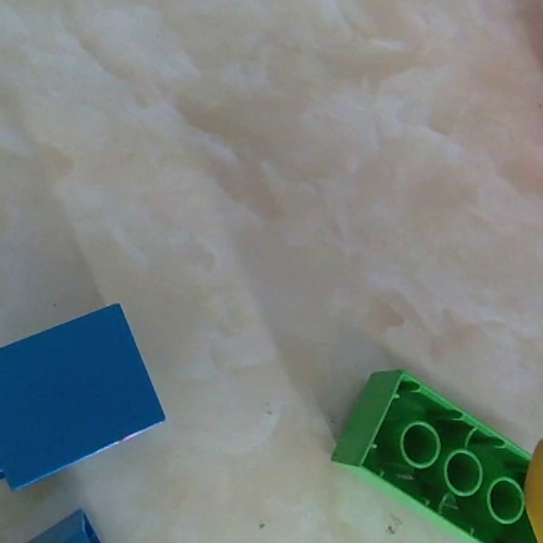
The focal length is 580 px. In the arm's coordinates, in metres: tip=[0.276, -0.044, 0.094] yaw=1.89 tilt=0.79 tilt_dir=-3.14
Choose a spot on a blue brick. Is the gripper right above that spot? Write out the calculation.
Blue brick: pixel (67, 391)
Going straight down, the gripper lands at: (152, 444)
Gap right in the picture ≈ -0.026 m
Gap up in the picture ≈ 0.013 m
Picture right, in the arm's axes = (cos(yaw), sin(yaw)) = (cos(1.89), sin(1.89)) = (-0.314, 0.949)
Picture up, in the arm's axes = (-sin(yaw), cos(yaw)) = (-0.949, -0.314)
Move = gap right × picture right + gap up × picture up = -0.026 × (-0.314, 0.949) + 0.013 × (-0.949, -0.314) = (-0.004, -0.029) m
Goal = tip + move = (0.276, -0.044) + (-0.004, -0.029) = (0.272, -0.073) m
Distance to move = √((-0.004)² + (-0.029)²) = 0.029 m
Lined up (within 0.02 m)? 0.029 ≥ 0.02, so no
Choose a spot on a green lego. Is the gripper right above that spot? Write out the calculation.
Green lego: pixel (409, 440)
Going straight down, the gripper lands at: (152, 444)
Gap right in the picture ≈ 0.076 m
Gap up in the picture ≈ 0.001 m
Picture right, in the arm's axes = (cos(yaw), sin(yaw)) = (cos(1.89), sin(1.89)) = (-0.314, 0.949)
Picture up, in the arm's axes = (-sin(yaw), cos(yaw)) = (-0.949, -0.314)
Move = gap right × picture right + gap up × picture up = 0.076 × (-0.314, 0.949) + 0.001 × (-0.949, -0.314) = (-0.025, 0.072) m
Goal = tip + move = (0.276, -0.044) + (-0.025, 0.072) = (0.251, 0.028) m
Distance to move = √((-0.025)² + 0.072²) = 0.076 m
Lined up (within 0.02 m)? 0.076 ≥ 0.02, so no
